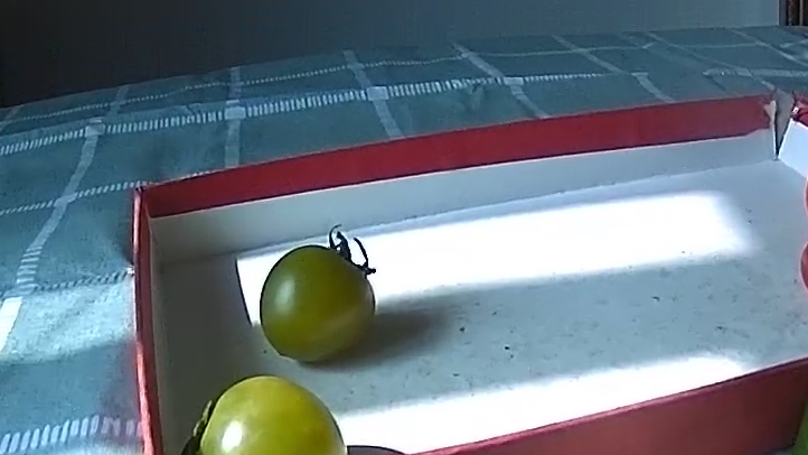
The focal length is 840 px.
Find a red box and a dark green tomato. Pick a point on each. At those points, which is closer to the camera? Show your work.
Red box: pixel (621, 250), depth ~ 30.1 cm
Dark green tomato: pixel (316, 306), depth ~ 24.7 cm
Comparison: 24.7 < 30.1
Answer: dark green tomato
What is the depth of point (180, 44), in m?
1.208
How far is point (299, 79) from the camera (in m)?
0.584
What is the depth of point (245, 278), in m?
0.315
